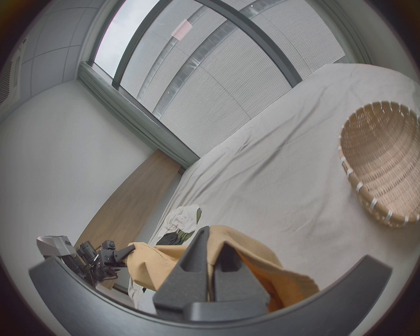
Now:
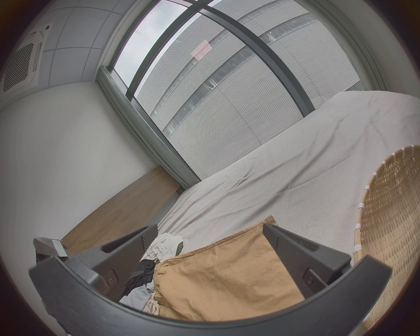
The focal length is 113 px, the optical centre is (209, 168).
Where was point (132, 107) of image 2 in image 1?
[121, 96]
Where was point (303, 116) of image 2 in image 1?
[291, 87]
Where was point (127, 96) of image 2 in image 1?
[114, 86]
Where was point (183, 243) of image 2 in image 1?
[201, 208]
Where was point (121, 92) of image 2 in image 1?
[107, 83]
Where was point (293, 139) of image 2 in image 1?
[283, 107]
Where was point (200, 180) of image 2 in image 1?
[199, 157]
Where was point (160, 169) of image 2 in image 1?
[159, 153]
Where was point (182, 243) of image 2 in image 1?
[199, 209]
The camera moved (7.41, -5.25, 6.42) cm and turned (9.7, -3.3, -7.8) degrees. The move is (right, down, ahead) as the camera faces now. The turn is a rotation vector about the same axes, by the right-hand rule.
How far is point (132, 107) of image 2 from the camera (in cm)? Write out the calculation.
Same point in image 1: (121, 96)
Lens distortion: too large to triangulate
Estimated depth ≈ 115.2 cm
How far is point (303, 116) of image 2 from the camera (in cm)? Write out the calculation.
Same point in image 1: (291, 87)
Lens distortion: too large to triangulate
Estimated depth ≈ 79.1 cm
